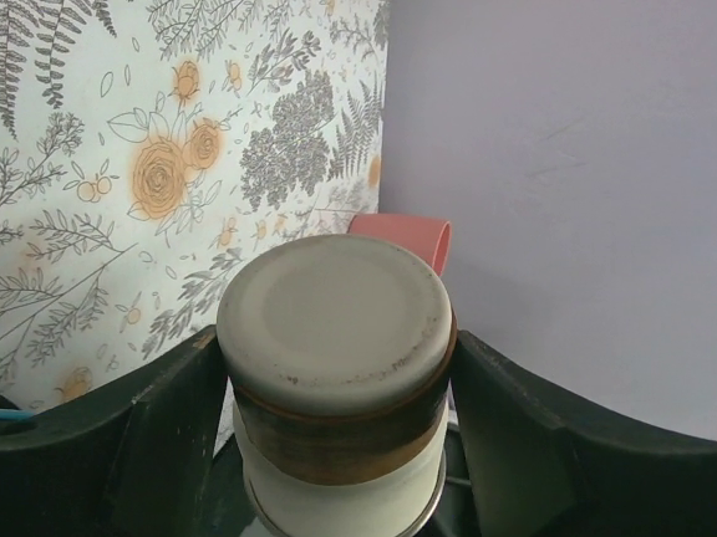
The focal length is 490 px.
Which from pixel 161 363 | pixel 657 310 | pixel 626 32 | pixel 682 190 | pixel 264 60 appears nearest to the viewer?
pixel 161 363

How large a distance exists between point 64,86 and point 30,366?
12.3 cm

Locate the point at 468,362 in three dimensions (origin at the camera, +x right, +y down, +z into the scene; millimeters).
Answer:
(28, 24, 127)

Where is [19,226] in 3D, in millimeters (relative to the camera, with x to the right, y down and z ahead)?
(-139, -17, 193)

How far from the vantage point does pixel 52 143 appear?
20.0 centimetres

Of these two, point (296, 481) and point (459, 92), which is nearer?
point (296, 481)

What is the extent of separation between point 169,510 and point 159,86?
0.713 feet

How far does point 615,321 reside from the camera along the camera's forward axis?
648 millimetres

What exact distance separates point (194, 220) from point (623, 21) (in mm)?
472

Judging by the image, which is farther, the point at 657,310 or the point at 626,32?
the point at 657,310

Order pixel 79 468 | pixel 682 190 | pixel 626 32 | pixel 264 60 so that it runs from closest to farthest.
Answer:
pixel 79 468 < pixel 264 60 < pixel 626 32 < pixel 682 190

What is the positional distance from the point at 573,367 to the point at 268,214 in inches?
21.00

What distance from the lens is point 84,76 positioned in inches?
8.12

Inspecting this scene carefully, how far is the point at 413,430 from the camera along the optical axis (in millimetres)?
126

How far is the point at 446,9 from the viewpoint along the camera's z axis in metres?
0.551

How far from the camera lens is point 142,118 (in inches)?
9.53

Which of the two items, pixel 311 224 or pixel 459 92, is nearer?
pixel 311 224

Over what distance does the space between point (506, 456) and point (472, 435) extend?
0.025m

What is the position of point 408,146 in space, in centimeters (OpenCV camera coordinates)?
(6.5, -15.9, 64.0)

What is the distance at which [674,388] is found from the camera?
66.4 cm

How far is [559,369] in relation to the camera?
71.7cm

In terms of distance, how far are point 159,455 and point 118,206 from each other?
180 mm

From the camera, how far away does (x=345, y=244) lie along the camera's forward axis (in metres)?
0.152
